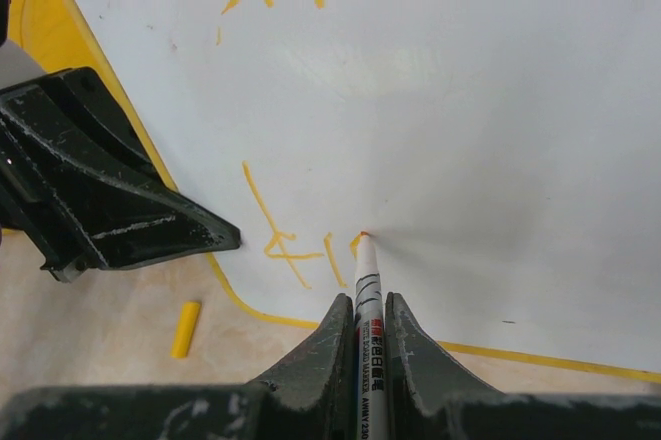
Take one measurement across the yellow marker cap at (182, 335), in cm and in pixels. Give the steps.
Physical span ≈ 4.1 cm
Edge pixels: (177, 357), (192, 302)
Span in the image = √((192 - 177)² + (357 - 302)²) = 57 px
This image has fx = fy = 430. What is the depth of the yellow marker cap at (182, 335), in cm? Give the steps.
Distance from the camera = focal length × physical span / span in the image = 430 × 4.1 / 57 = 30.9 cm
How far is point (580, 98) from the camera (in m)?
0.134
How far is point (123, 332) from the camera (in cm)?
35.0
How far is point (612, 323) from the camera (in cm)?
18.6
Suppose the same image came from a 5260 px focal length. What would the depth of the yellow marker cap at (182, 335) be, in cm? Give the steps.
Distance from the camera = focal length × physical span / span in the image = 5260 × 4.1 / 57 = 378.4 cm
